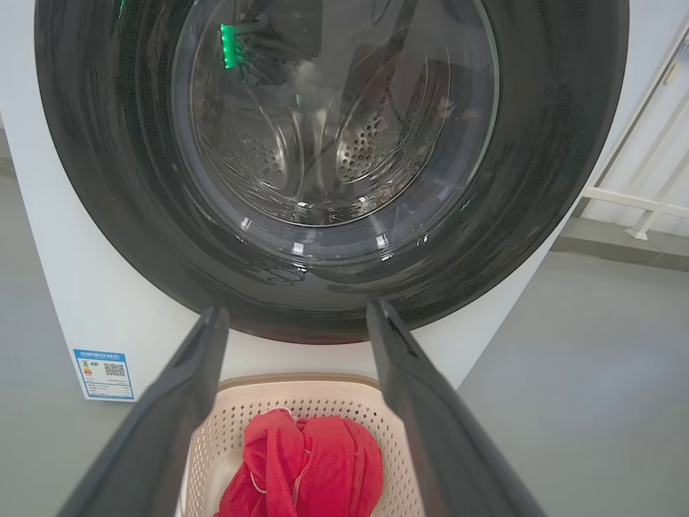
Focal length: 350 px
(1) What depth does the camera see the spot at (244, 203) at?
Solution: 0.368 metres.
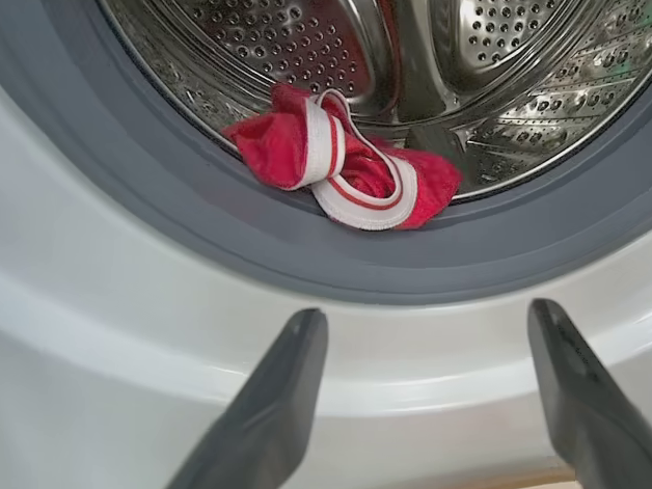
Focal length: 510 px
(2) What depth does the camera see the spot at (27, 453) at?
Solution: 0.305 metres.
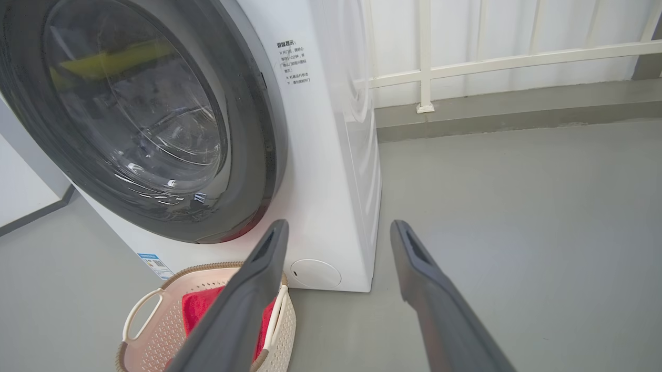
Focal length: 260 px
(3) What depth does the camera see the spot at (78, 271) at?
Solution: 0.797 metres.
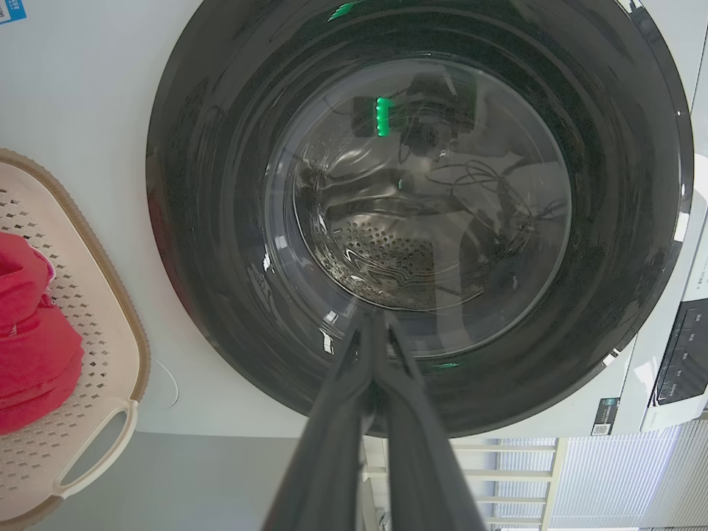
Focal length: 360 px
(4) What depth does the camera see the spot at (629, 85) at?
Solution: 0.244 metres.
